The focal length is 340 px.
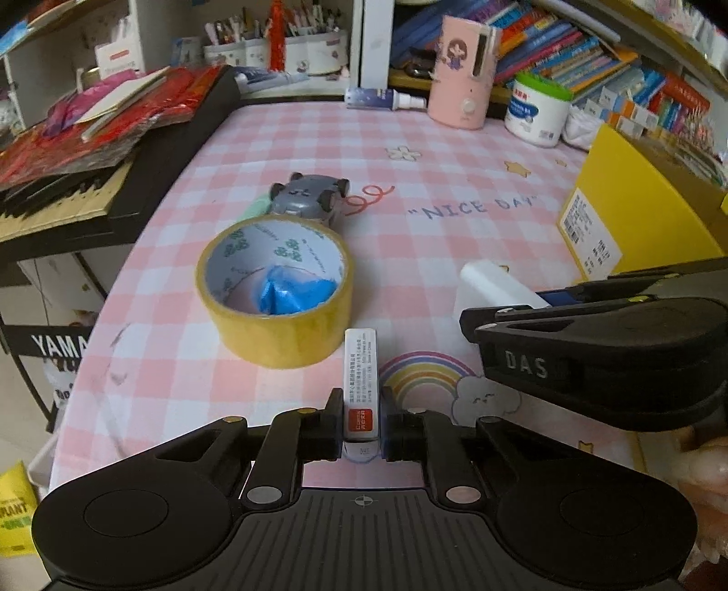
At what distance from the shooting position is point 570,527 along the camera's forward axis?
0.044 metres

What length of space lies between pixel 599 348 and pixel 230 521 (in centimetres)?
8.6

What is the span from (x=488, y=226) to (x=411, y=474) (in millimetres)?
216

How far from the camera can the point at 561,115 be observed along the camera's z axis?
372 mm

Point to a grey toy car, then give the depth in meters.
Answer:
(307, 198), 0.204 meters

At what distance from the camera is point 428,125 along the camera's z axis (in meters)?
0.410

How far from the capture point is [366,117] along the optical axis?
0.409 metres

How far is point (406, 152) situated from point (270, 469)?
0.361m

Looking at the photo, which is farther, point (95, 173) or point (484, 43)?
point (484, 43)

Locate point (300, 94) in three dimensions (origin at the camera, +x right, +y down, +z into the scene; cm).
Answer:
(-11.0, -37.1, 48.0)

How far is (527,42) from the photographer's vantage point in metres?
0.407

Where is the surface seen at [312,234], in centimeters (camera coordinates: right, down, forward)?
(-3.2, -4.8, 19.8)

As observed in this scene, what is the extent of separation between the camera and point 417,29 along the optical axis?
0.410 metres

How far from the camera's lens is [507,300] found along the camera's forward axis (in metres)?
0.165

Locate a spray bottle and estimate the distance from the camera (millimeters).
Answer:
(385, 98), 413 millimeters

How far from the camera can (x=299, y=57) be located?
19.98 inches

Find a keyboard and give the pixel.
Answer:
[59,200]

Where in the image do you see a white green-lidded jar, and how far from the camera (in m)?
(539, 112), 0.373 m

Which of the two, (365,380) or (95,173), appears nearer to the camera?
(365,380)

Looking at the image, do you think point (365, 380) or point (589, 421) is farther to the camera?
point (589, 421)

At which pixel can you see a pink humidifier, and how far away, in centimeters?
[464,77], 35.2 centimeters

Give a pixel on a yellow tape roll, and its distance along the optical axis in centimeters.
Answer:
(275, 291), 18.8 centimeters

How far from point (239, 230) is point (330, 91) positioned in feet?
1.449
